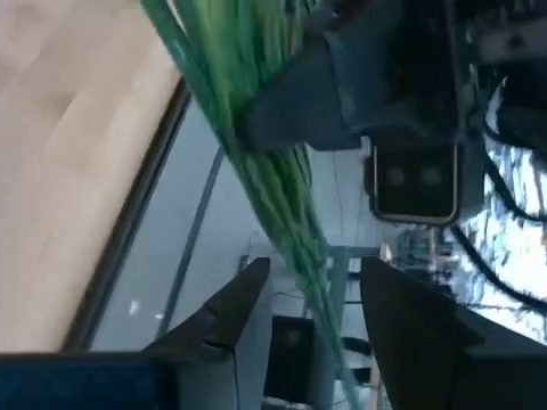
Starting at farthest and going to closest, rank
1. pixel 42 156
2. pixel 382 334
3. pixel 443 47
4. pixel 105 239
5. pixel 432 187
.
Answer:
1. pixel 105 239
2. pixel 42 156
3. pixel 432 187
4. pixel 443 47
5. pixel 382 334

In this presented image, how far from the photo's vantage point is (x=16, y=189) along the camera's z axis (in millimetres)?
336

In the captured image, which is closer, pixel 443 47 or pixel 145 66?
pixel 443 47

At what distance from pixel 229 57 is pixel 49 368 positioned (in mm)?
105

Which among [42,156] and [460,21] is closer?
[460,21]

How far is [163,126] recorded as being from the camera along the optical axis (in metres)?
0.507

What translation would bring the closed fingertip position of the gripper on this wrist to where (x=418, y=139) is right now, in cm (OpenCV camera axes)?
(4.2, -4.4, 2.8)

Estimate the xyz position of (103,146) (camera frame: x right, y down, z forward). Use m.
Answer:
(-0.194, -0.067, 0.420)

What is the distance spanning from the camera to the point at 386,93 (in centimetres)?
13.2

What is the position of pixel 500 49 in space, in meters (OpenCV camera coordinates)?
(0.076, -0.052, 0.121)

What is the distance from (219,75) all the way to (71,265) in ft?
1.139

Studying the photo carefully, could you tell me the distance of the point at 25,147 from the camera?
343mm

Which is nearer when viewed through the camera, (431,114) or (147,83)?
(431,114)

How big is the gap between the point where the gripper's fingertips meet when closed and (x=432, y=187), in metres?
0.105

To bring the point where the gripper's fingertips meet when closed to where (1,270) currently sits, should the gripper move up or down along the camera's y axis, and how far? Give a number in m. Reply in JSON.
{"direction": "down", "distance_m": 0.039}

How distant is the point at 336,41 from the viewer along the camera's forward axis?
0.116 metres

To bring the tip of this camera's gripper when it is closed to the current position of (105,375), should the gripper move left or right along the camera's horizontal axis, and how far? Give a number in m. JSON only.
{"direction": "left", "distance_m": 0.028}

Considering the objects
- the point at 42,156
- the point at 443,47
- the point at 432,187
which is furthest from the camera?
the point at 42,156

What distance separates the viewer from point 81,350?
380 mm

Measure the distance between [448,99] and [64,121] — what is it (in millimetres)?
375

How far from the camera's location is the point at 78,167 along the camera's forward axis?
1.287ft

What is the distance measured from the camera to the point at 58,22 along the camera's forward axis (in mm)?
371

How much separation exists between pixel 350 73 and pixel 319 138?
0.078 ft

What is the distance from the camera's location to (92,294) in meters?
0.401

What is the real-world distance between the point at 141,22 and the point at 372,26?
1.451ft

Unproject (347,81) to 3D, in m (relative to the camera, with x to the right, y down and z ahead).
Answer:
(0.025, -0.041, 0.123)
